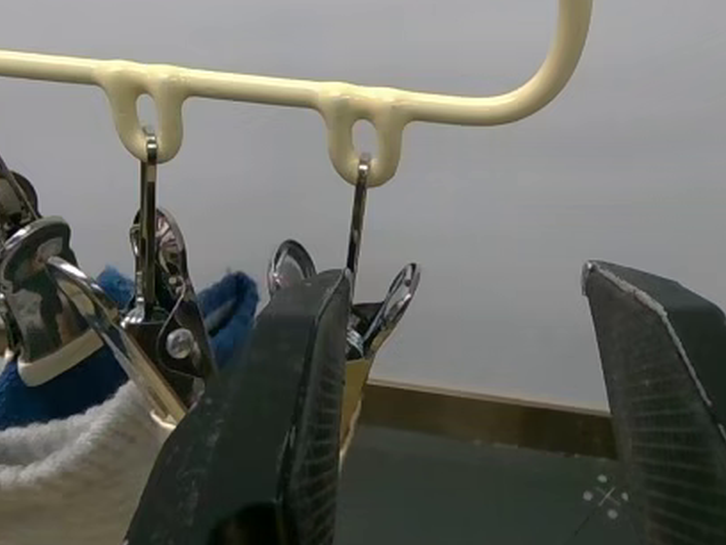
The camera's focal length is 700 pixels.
estimated 3D distance, the point at 299,433 to the point at 643,321 - 4 cm
measured depth of the point at 703,335 - 7 cm
the point at 299,433-the point at 630,410 closer to camera - the point at 299,433
the point at 182,481 camera depth - 7 cm
